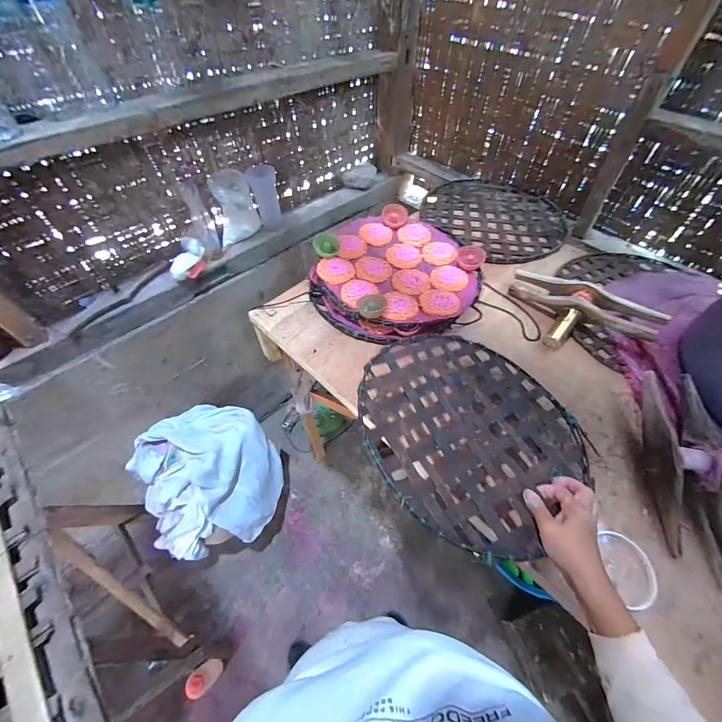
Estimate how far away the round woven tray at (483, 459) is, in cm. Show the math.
Opposite edges: (390, 345), (591, 484)
Actual span across the view ≈ 37.0 cm
Span in the image = √((591 − 390)² + (484 − 345)²) = 244 px
Focal length ≈ 320 px
Distance = focal length × actual span / span in the image = 320 × 37.0 / 244 = 48.5 cm
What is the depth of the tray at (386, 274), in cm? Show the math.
Opposite edges: (309, 274), (481, 273)
Actual span across the view ≈ 39.0 cm
Span in the image = √((481 − 309)² + (274 − 273)²) = 172 px
Distance = focal length × actual span / span in the image = 320 × 39.0 / 172 = 72.6 cm
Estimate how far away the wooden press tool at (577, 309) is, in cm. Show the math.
Opposite edges: (508, 290), (670, 320)
Actual span across the view ≈ 32.8 cm
Span in the image = √((670 − 508)² + (320 − 290)²) = 165 px
Distance = focal length × actual span / span in the image = 320 × 32.8 / 165 = 63.6 cm
